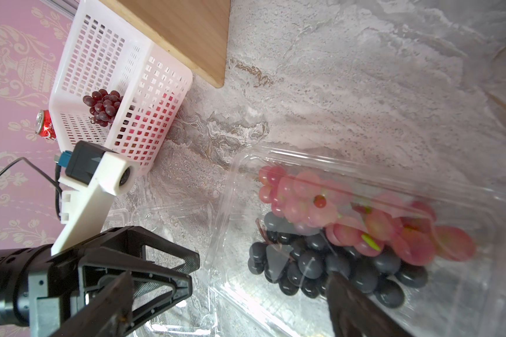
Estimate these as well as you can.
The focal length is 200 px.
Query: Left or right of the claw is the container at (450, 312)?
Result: Right.
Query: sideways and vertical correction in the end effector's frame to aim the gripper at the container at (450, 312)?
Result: 16.0 centimeters to the right, 5.9 centimeters down.
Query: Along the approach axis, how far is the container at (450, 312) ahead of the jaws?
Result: 2.2 centimeters.
